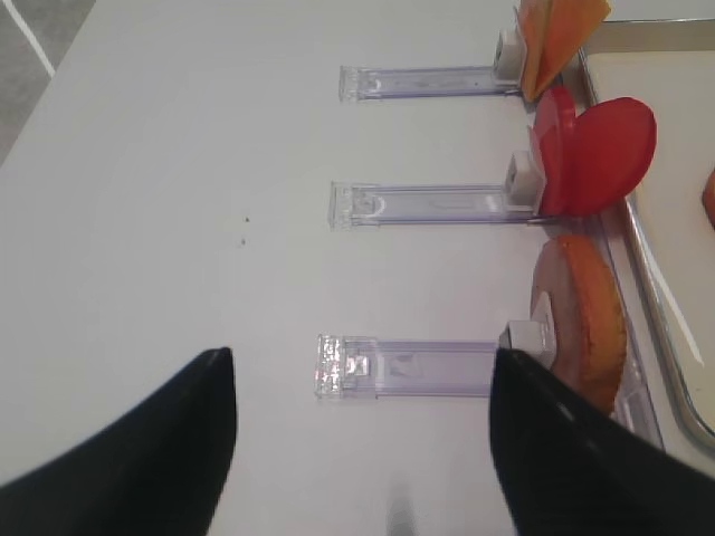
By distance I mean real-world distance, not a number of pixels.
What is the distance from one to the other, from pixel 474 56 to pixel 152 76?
0.305 metres

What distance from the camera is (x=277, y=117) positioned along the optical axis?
18.93 inches

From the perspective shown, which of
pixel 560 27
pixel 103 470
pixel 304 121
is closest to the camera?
pixel 103 470

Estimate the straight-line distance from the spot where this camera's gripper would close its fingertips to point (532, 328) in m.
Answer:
0.192

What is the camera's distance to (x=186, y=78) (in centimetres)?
52.2

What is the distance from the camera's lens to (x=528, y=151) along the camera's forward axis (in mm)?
365

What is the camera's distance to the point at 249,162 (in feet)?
1.484

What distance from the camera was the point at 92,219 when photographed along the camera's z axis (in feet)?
1.418

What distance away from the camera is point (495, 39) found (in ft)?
1.701

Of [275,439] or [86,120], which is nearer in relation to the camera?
[275,439]

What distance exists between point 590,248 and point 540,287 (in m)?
0.051

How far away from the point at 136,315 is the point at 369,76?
287 mm

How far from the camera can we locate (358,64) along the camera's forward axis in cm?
51.4

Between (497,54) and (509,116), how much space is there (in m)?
0.067

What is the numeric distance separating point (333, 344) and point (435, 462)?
94 millimetres

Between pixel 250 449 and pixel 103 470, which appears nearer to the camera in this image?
pixel 103 470

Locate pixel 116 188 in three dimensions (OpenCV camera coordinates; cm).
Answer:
(-19.7, -4.5, 44.9)

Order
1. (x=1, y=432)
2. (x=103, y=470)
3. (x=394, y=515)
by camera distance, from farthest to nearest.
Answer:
(x=1, y=432)
(x=394, y=515)
(x=103, y=470)

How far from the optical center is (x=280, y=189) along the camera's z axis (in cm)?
43.2

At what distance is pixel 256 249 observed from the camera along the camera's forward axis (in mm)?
399

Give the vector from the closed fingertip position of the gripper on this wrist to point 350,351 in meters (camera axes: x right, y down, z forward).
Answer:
(-0.006, 0.040, 0.223)

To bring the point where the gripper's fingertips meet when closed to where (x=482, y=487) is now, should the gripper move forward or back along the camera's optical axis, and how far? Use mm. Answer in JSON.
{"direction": "forward", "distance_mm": 167}

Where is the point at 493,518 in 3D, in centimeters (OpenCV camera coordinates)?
(6.8, 13.9, 27.8)

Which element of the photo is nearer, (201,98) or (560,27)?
(560,27)

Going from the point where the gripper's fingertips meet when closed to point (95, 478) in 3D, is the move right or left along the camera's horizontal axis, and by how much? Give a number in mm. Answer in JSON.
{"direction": "left", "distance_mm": 34}

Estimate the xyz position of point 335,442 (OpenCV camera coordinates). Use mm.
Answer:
(-13, 114, 313)

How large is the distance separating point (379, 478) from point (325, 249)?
0.159m
